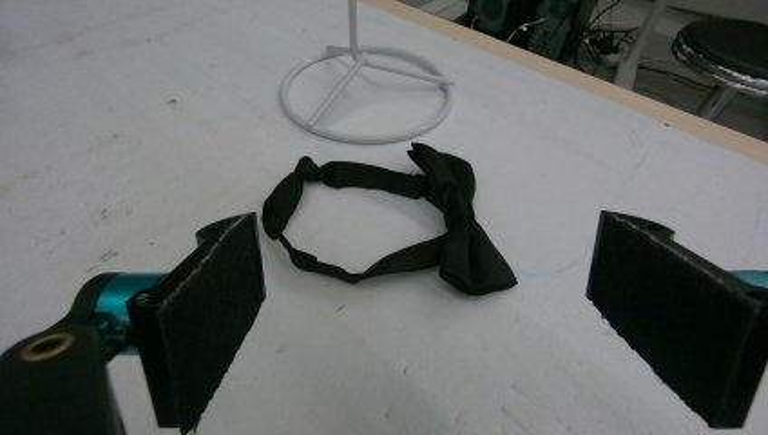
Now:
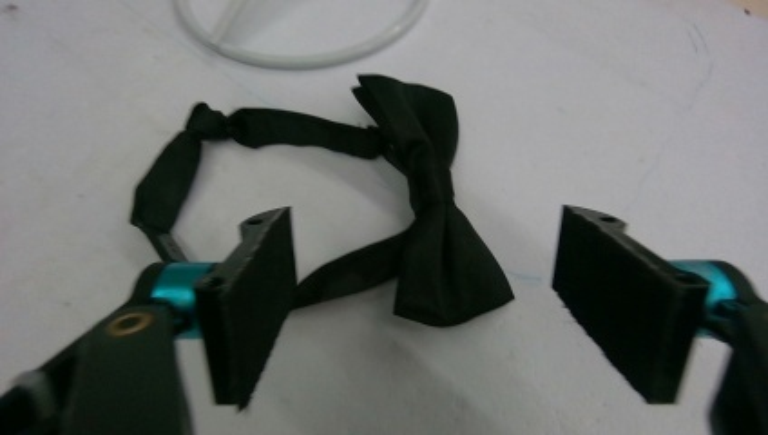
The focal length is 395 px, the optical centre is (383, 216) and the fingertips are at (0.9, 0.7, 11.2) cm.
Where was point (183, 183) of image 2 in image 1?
[293, 204]
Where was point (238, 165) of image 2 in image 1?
[325, 198]
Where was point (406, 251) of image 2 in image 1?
[445, 246]
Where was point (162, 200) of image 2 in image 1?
[280, 212]
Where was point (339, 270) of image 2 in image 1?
[399, 256]
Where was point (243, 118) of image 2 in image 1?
[332, 167]
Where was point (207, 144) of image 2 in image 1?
[306, 183]
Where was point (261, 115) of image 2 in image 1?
[344, 165]
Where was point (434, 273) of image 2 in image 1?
[464, 258]
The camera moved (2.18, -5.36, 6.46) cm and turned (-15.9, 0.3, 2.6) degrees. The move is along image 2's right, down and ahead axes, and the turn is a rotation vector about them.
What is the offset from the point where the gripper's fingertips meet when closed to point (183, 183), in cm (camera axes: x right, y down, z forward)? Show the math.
In image 1: (293, 204)
Lens distortion: small
Corrected for the turn = (293, 204) rotated by (15.9, -0.3, -2.6) degrees = (283, 95)
Shift in x = 283 − 183 = 100 px
Pixels from centre = 283 − 383 = -100 px
Depth = (focal length × move right − pixels from centre × move ahead) ÷ shift = (395 × 2.18 − (-100) × 6.46) ÷ 100 = (861.1 − (-646)) ÷ 100 = 1507.1 ÷ 100 = 15.1 cm
Right of the camera = (x − centre x) × depth ÷ focal length = (183 − 383) × 15.1 ÷ 395 = -7.6 cm
Down from the camera = (y − centre y) × depth ÷ focal length = (183 − 216) × 15.1 ÷ 395 = -1.3 cm
From the fingertips = (right, down, depth) − fingertips = (-7.6, -1.3, 15.1) − (0.9, 0.7, 11.2) = (-8.5, -2.0, 3.9) cm
Between the fingers? no
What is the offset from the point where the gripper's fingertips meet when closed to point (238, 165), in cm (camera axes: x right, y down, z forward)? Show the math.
In image 1: (325, 198)
Lens distortion: small
Corrected for the turn = (325, 198) rotated by (15.9, -0.3, -2.6) degrees = (316, 87)
Shift in x = 316 − 238 = 78 px
Pixels from centre = 316 − 383 = -67 px
Depth = (focal length × move right − pixels from centre × move ahead) ÷ shift = (395 × 2.18 − (-67) × 6.46) ÷ 78 = (861.1 − (-432.82)) ÷ 78 = 1293.92 ÷ 78 = 16.6 cm
Right of the camera = (x − centre x) × depth ÷ focal length = (238 − 383) × 16.6 ÷ 395 = -6.1 cm
Down from the camera = (y − centre y) × depth ÷ focal length = (165 − 216) × 16.6 ÷ 395 = -2.1 cm
From the fingertips = (right, down, depth) − fingertips = (-6.1, -2.1, 16.6) − (0.9, 0.7, 11.2) = (-7.0, -2.8, 5.4) cm
Between the fingers? no
